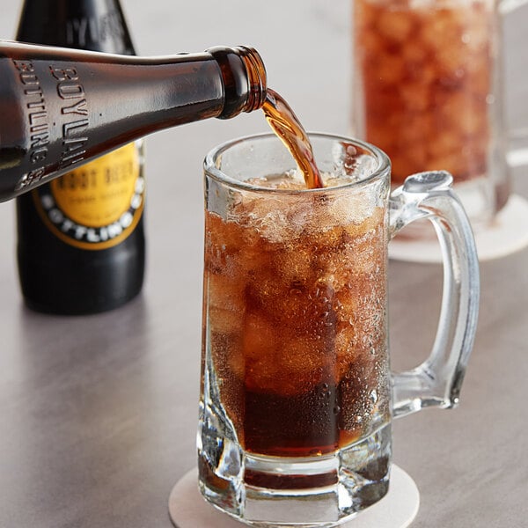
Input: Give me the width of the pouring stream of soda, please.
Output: Roughly 1.0 centimeters
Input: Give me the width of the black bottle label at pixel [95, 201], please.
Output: Roughly 5.5 centimeters
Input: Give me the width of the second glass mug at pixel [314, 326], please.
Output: Roughly 10.7 centimeters
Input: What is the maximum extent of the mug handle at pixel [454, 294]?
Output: Roughly 9.9 centimeters
